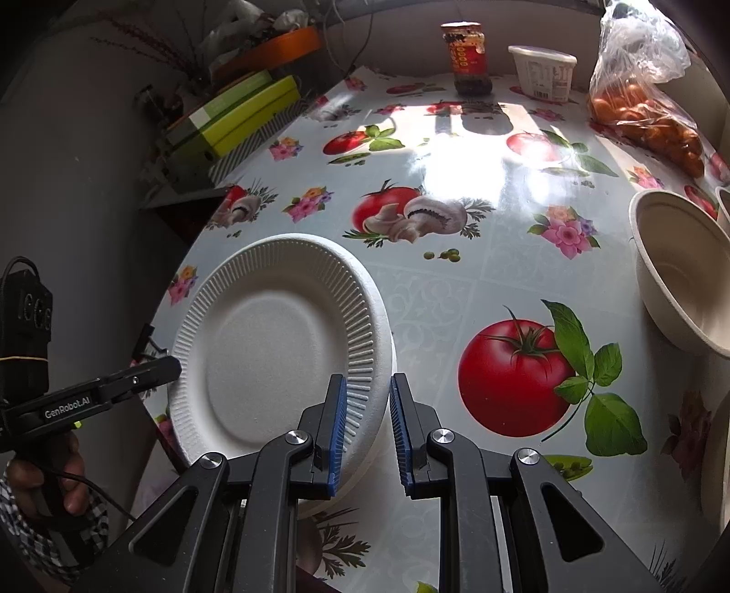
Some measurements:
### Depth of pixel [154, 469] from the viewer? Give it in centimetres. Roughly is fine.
approx. 39 cm

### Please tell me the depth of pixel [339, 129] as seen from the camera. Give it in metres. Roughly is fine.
approx. 0.38 m

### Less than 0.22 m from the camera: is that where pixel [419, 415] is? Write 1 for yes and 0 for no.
1

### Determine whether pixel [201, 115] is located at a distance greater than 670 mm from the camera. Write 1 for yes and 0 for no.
0

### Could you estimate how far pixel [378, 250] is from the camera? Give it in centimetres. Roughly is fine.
approx. 21 cm

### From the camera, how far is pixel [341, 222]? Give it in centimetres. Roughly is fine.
approx. 24 cm

